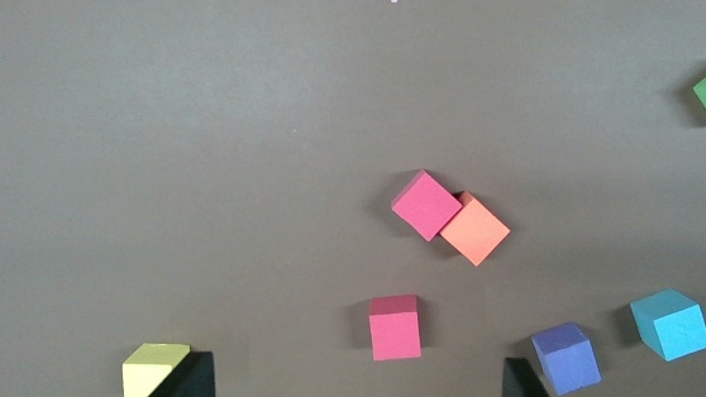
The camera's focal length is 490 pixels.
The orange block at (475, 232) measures 2.3 inches across.
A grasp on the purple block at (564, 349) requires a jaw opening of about 2.5 inches.
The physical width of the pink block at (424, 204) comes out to 2.5 inches.
